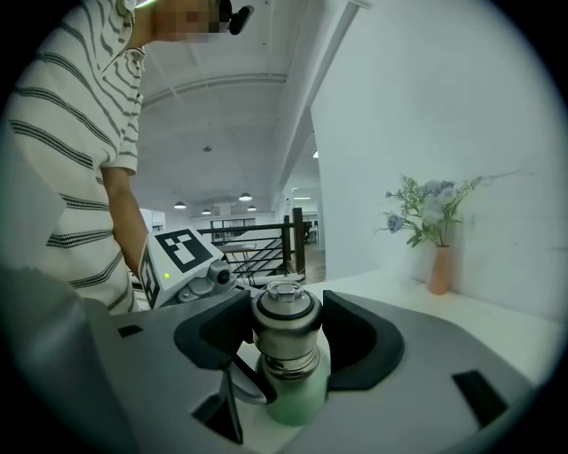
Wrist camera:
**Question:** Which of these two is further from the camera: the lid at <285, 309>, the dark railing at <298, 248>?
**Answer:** The dark railing.

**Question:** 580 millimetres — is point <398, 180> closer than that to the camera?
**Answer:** Yes.

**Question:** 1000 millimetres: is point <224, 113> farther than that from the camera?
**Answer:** Yes.

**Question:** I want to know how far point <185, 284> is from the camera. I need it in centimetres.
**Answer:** 10.1 centimetres.

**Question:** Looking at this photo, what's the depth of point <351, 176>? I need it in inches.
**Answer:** 26.3 inches.

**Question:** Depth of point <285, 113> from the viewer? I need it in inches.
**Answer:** 74.7 inches.

